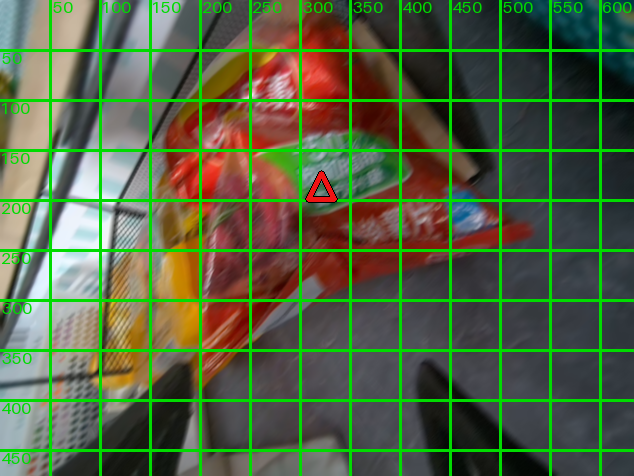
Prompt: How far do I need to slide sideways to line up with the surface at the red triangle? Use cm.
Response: Right 0.9 centimetres.

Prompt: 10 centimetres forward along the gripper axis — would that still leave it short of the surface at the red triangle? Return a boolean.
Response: False

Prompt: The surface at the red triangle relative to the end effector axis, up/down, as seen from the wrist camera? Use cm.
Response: Up 5.1 centimetres.

